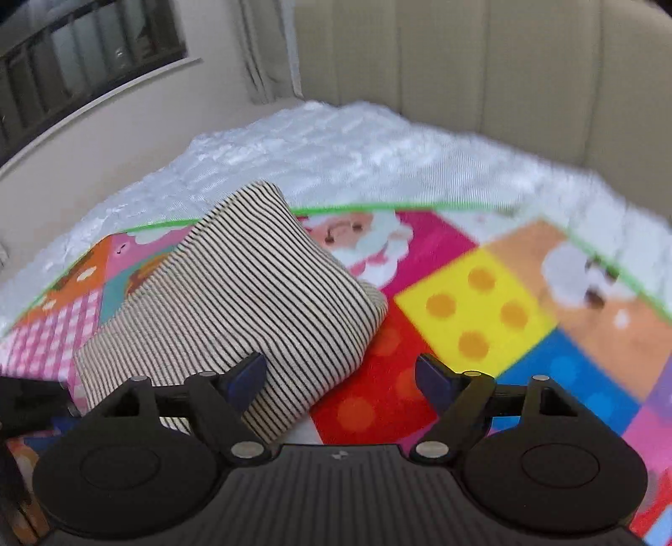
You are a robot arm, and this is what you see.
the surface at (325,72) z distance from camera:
64.6 centimetres
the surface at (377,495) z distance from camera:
4.5 centimetres
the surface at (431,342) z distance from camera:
21.0 centimetres
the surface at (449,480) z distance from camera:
4.8 centimetres
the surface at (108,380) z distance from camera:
12.4 centimetres
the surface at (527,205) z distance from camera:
31.3 centimetres
